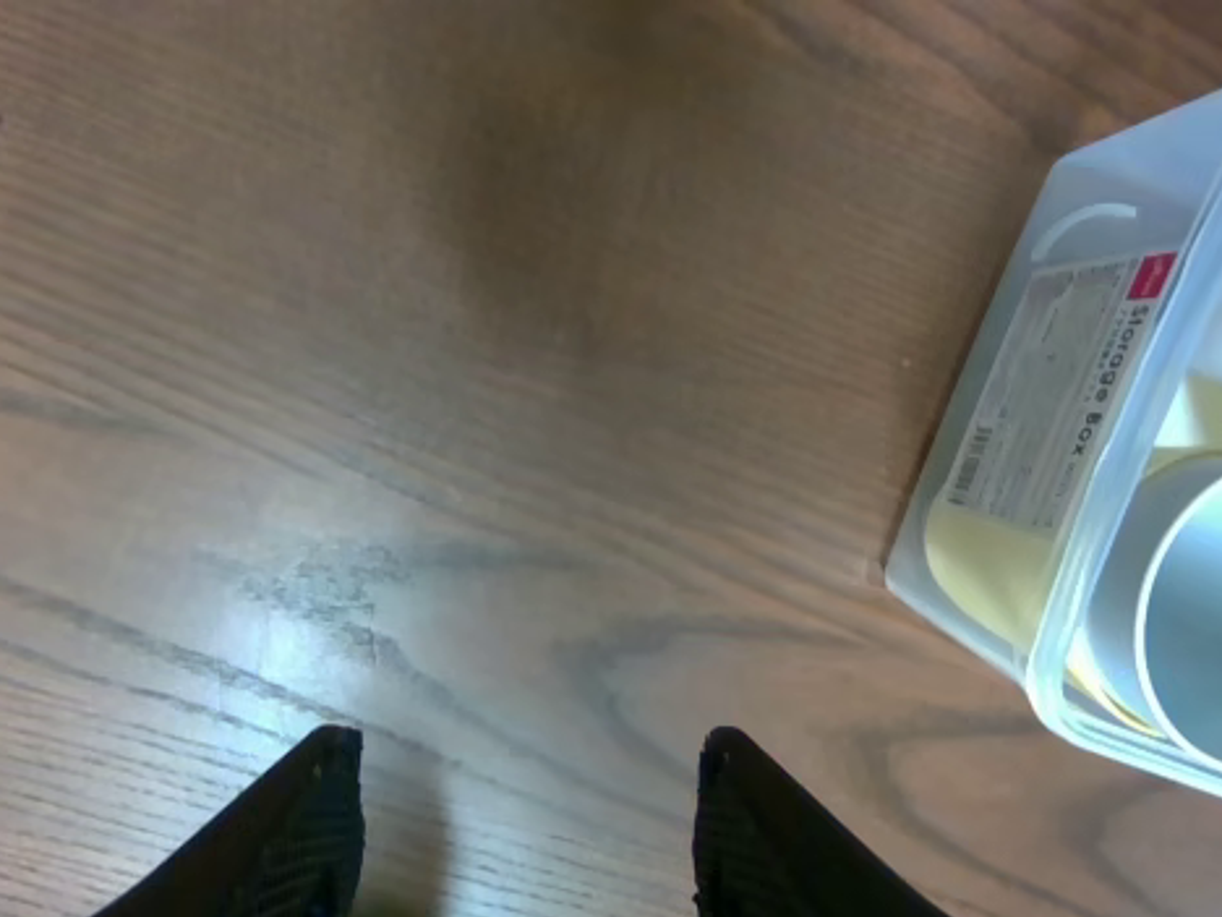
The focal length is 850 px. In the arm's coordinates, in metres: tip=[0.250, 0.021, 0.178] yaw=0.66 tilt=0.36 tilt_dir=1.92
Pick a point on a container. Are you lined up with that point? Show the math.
Container: pixel (1178, 194)
Going straight down, the gripper lands at: (445, 510)
Error right in the picture ≈ 0.171 m
Error up in the picture ≈ 0.090 m
Picture right, in the arm's axes = (cos(yaw), sin(yaw)) = (cos(0.66), sin(0.66)) = (0.790, 0.613)
Picture up, in the arm's axes = (-sin(yaw), cos(yaw)) = (-0.613, 0.790)
Move = error right × picture right + error up × picture up = 0.171 × (0.790, 0.613) + 0.090 × (-0.613, 0.790) = (0.080, 0.176) m
Target = tip + move = (0.250, 0.021) + (0.080, 0.176) = (0.330, 0.197) m
Distance to move = √(0.080² + 0.176²) = 0.193 m
Lined up (within 0.02 m)? 0.193 ≥ 0.02, so no
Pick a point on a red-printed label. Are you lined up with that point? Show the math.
Red-printed label: pixel (1155, 265)
Going straight down, the gripper lands at: (445, 510)
Error right in the picture ≈ 0.162 m
Error up in the picture ≈ 0.073 m
Picture right, in the arm's axes = (cos(yaw), sin(yaw)) = (cos(0.66), sin(0.66)) = (0.790, 0.613)
Picture up, in the arm's axes = (-sin(yaw), cos(yaw)) = (-0.613, 0.790)
Move = error right × picture right + error up × picture up = 0.162 × (0.790, 0.613) + 0.073 × (-0.613, 0.790) = (0.083, 0.157) m
Target = tip + move = (0.250, 0.021) + (0.083, 0.157) = (0.333, 0.178) m
Distance to move = √(0.083² + 0.157²) = 0.178 m
Lined up (within 0.02 m)? 0.178 ≥ 0.02, so no
